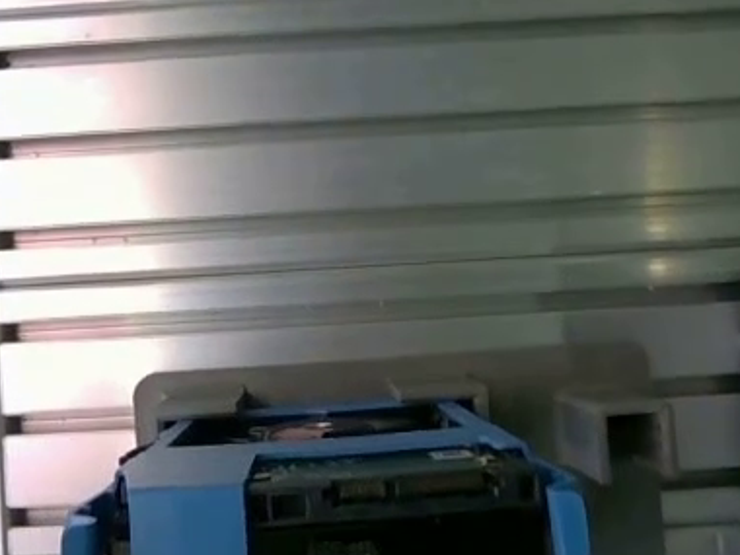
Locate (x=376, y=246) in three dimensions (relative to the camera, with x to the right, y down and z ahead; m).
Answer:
(0.002, -0.013, 0.331)

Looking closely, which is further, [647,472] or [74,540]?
[647,472]

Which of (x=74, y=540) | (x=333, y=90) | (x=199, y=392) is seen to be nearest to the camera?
(x=74, y=540)

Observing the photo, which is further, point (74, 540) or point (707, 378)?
point (707, 378)

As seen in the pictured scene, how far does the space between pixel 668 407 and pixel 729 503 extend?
3.14 inches

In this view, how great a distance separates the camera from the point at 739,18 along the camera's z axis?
0.346 m

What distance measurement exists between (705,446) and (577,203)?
11.7 cm

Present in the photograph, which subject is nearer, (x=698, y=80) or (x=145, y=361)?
(x=145, y=361)

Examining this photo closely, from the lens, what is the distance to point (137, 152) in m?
0.323

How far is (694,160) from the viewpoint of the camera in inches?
13.52

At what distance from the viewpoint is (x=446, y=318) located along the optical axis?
13.09 inches

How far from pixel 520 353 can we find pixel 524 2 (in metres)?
0.151

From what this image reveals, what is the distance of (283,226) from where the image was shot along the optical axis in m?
0.328

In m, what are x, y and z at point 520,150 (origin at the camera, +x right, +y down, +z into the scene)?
(0.064, -0.055, 0.337)

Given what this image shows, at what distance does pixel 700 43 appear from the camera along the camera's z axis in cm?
34.4

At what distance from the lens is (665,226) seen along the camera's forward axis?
0.342 metres

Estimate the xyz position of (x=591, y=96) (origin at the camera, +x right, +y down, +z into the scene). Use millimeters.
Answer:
(95, -78, 340)

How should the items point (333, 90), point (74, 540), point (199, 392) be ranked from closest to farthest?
point (74, 540)
point (199, 392)
point (333, 90)

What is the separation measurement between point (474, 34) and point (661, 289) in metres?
0.136

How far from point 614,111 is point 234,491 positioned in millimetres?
250

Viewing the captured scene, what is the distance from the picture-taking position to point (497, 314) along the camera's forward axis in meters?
0.335

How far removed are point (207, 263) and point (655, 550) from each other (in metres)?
0.224

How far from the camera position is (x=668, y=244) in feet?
1.125
